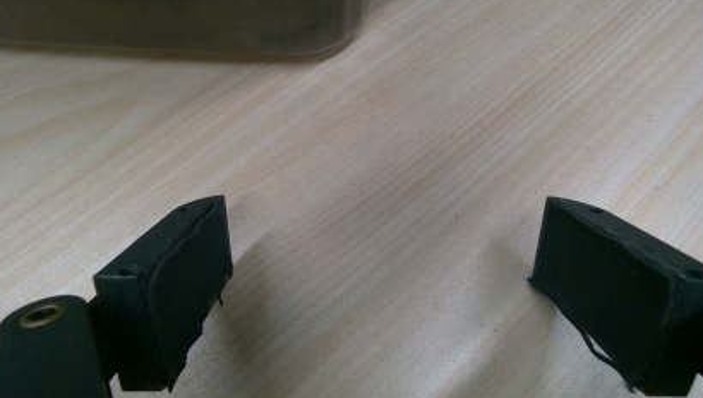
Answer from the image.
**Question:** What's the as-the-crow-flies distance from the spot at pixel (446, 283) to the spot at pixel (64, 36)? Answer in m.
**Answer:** 0.158 meters

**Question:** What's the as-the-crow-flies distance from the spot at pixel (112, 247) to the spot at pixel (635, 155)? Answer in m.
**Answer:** 0.162 meters

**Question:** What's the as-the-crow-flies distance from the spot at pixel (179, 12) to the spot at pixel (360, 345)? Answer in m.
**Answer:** 0.119 meters

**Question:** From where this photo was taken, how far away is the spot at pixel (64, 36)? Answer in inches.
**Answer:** 5.3 inches

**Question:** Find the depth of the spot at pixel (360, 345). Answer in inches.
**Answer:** 3.6 inches

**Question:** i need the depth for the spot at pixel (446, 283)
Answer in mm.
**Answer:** 100 millimeters

